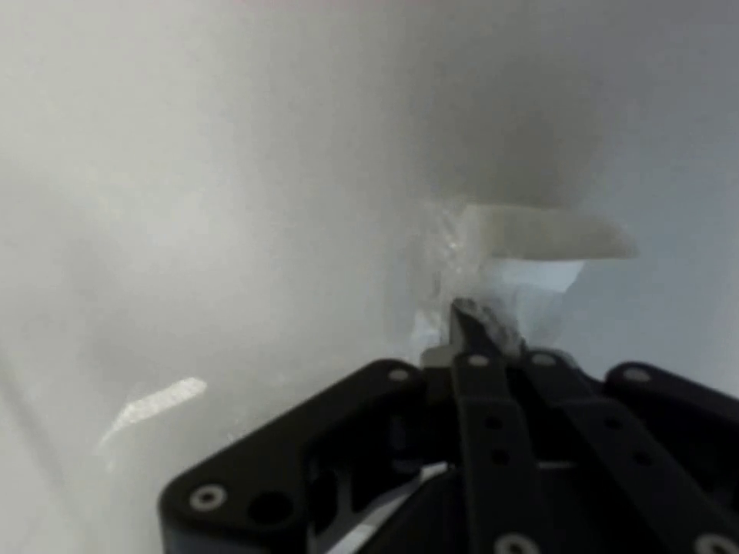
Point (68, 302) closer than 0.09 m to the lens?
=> no
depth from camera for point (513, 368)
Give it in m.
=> That's 0.129 m.
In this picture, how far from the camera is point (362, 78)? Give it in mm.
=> 159 mm or so.
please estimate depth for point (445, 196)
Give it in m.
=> Its depth is about 0.169 m.
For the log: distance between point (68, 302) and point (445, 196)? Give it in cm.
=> About 13.4 cm.
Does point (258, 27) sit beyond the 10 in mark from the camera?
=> no
